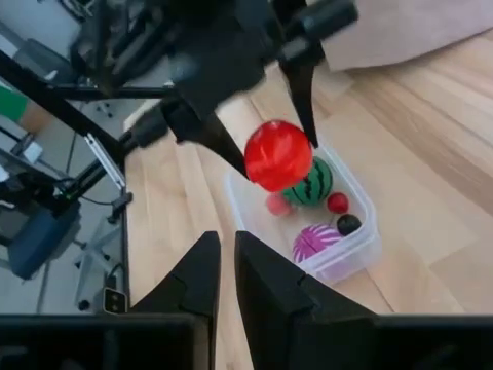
**Moving forward 200 millimetres along where it's aimed, does the hand stay short of the small pink ball at (280, 206)?**
yes

**In the left-right direction, how far is the small pink ball at (280, 206) from the fingers (millimeters)? Leave out the unit. Use signs: + is right.**
89

